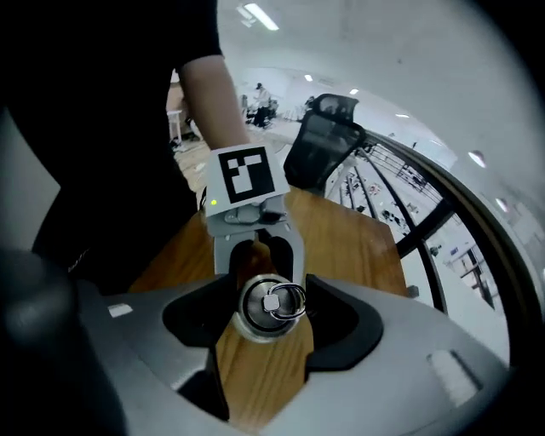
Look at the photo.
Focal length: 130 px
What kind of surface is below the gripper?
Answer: A wooden tabletop
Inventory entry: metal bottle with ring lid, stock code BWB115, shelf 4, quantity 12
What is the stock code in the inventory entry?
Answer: BWB115
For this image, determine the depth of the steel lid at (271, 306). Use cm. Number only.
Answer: 7.7
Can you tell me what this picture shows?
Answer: A gripper's black-tipped fingers are around a round metallic object with a ring on top, over a wooden table, with another device bearing a black and white marker facing it and a person standing alongside.
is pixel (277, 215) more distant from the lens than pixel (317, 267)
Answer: no
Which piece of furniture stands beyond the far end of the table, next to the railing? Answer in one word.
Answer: Chair
